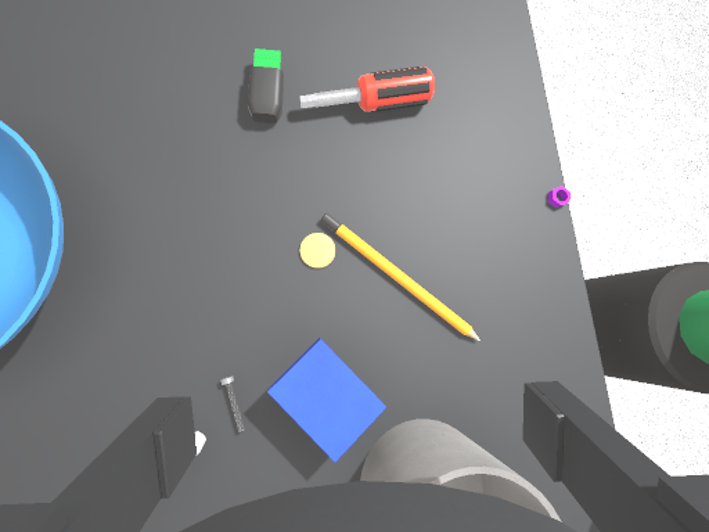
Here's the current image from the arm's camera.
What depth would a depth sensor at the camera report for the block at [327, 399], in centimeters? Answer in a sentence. From where the picture was taken, the block at [327, 399] is about 22.8 cm away.
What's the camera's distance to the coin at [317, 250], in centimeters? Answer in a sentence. From the viewpoint of this photo, the coin at [317, 250] is 26.7 cm away.
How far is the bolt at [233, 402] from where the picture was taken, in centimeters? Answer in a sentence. The camera sees the bolt at [233, 402] at a depth of 24.5 cm.
